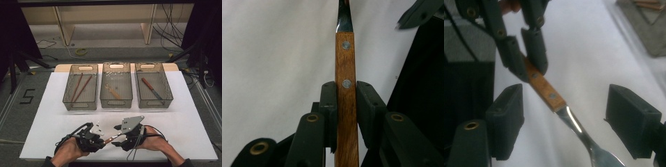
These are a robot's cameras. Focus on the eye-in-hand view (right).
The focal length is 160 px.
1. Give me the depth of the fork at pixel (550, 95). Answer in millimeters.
Looks like 133 millimeters.
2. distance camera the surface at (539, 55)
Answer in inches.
5.6 inches, roughly.
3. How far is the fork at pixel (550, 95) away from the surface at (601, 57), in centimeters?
Around 13.8 centimeters, point to point.
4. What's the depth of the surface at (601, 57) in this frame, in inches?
9.4 inches, roughly.
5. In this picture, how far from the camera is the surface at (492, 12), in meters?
About 0.104 meters.
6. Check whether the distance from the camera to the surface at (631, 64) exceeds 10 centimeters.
yes
